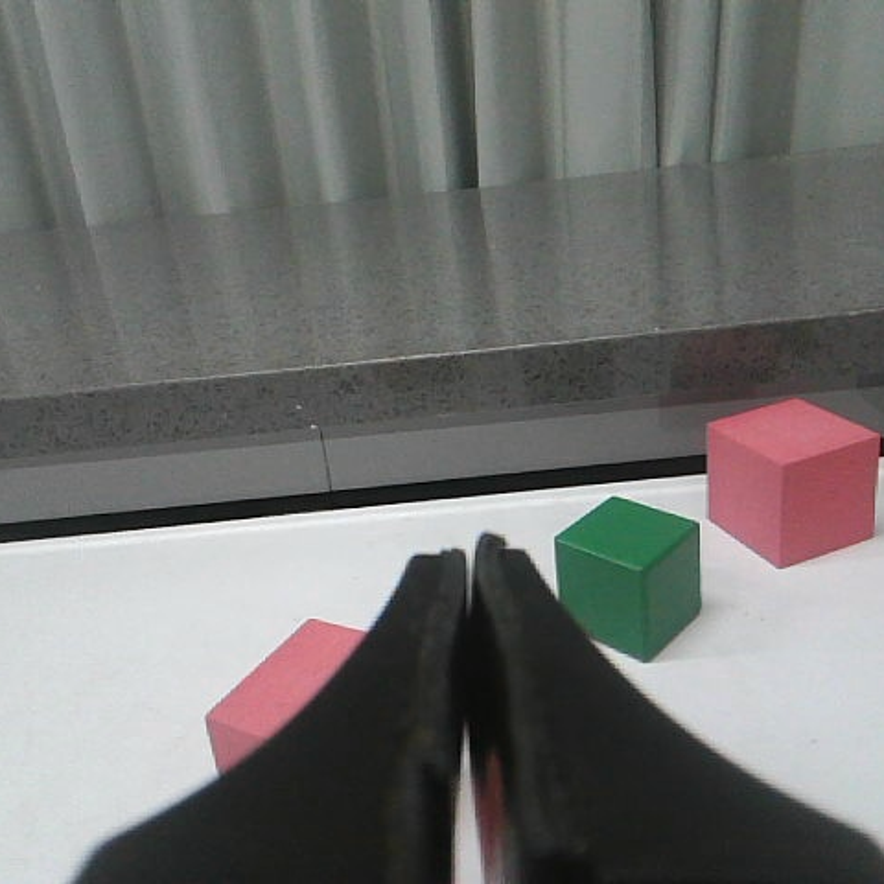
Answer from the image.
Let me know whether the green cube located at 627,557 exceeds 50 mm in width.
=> Yes
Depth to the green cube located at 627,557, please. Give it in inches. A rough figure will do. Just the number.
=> 16
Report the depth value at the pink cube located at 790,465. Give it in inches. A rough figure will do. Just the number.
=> 17
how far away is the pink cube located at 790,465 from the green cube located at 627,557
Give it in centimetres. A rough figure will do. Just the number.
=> 11
